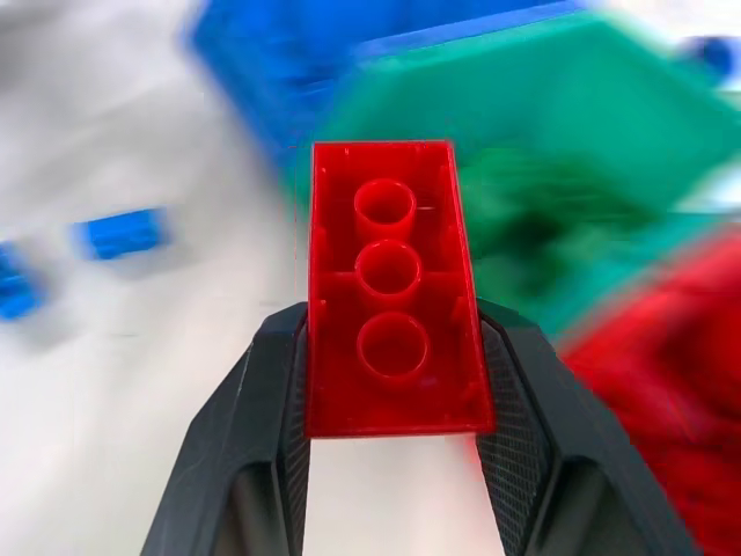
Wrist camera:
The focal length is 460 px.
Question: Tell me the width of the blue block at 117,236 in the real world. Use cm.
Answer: Best guess: 1.7 cm.

